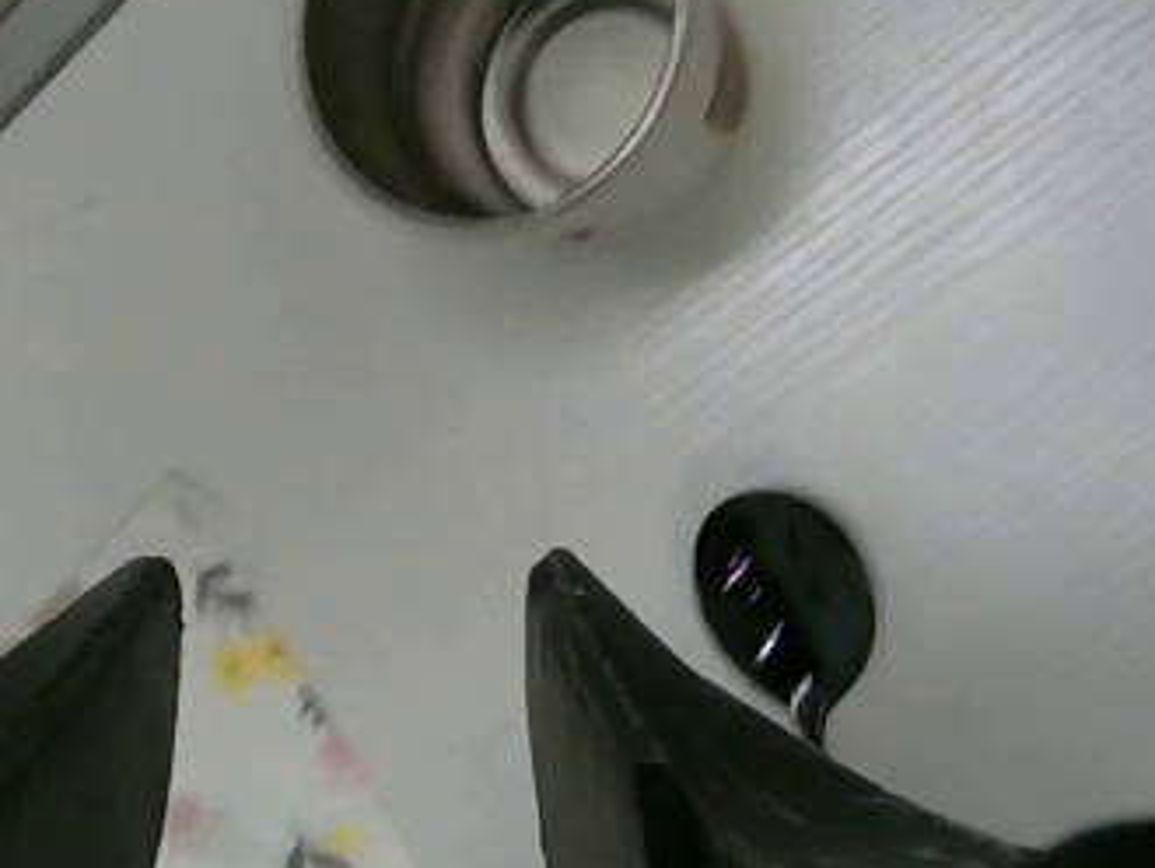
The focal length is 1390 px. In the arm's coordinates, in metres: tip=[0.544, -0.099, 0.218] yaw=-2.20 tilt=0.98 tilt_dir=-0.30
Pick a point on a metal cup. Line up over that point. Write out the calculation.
Metal cup: pixel (512, 47)
Going straight down, the gripper lands at: (717, 512)
Error right in the picture ≈ -0.045 m
Error up in the picture ≈ 0.108 m
Picture right, in the arm's axes = (cos(yaw), sin(yaw)) = (cos(-2.20), sin(-2.20)) = (-0.589, -0.808)
Picture up, in the arm's axes = (-sin(yaw), cos(yaw)) = (0.808, -0.589)
Move = error right × picture right + error up × picture up = -0.045 × (-0.589, -0.808) + 0.108 × (0.808, -0.589) = (0.114, -0.027) m
Target = tip + move = (0.544, -0.099) + (0.114, -0.027) = (0.658, -0.126) m
Distance to move = √(0.114² + (-0.027)²) = 0.117 m
Already lined up (within 0.02 m)? 0.117 ≥ 0.02, so no
